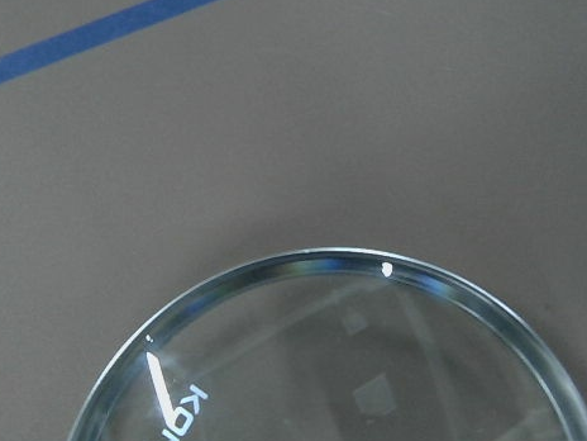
Point (386, 24) is at a depth of 22.4 cm.
In this image, the depth of point (506, 404) is roughly 19.8 cm.
In this image, the depth of point (246, 300) is roughly 20.5 cm.
